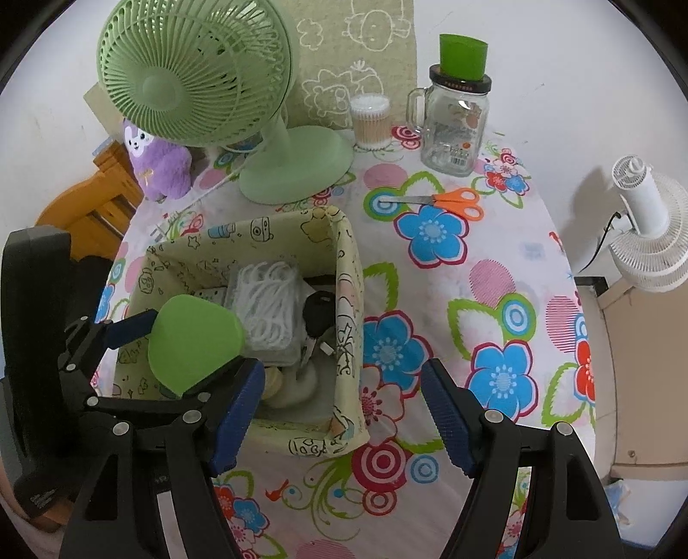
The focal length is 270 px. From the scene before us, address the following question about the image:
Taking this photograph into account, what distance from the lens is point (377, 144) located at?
34.1 centimetres

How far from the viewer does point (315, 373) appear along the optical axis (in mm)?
221

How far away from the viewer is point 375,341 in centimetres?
23.5

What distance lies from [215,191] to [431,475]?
46.3 cm

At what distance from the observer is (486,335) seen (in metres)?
0.219

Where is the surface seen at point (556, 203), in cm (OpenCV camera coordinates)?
(54.4, -23.0, 47.6)

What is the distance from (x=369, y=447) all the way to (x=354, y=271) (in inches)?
5.83

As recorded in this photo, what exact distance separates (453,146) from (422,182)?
66 mm

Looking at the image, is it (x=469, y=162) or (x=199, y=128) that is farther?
(x=469, y=162)

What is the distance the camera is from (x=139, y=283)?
0.190 metres

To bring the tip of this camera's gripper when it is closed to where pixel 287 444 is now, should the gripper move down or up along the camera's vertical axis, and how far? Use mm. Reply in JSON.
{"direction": "down", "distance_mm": 41}

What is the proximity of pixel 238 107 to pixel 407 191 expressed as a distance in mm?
217

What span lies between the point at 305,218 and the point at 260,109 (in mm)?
120

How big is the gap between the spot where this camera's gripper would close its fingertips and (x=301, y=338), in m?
0.077

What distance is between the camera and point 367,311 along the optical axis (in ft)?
0.811

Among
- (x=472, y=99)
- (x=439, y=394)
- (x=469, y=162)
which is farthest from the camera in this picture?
(x=469, y=162)

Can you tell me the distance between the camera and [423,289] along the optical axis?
0.248 metres

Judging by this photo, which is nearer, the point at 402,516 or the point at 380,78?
the point at 402,516

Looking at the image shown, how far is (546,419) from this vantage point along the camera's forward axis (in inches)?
6.84

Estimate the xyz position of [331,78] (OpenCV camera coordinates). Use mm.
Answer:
(-16, -328, 302)

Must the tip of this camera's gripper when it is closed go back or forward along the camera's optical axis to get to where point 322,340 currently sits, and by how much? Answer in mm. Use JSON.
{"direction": "forward", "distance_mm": 90}

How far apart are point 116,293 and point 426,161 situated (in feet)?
1.702

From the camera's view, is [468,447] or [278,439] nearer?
[468,447]

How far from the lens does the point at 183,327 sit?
0.168m

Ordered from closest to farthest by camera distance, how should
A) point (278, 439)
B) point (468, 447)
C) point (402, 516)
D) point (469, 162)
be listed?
point (468, 447) < point (278, 439) < point (402, 516) < point (469, 162)

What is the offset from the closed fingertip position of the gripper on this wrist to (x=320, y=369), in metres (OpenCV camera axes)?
(-0.020, 0.029, 0.094)

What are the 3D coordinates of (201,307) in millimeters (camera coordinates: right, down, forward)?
(-100, 9, 171)
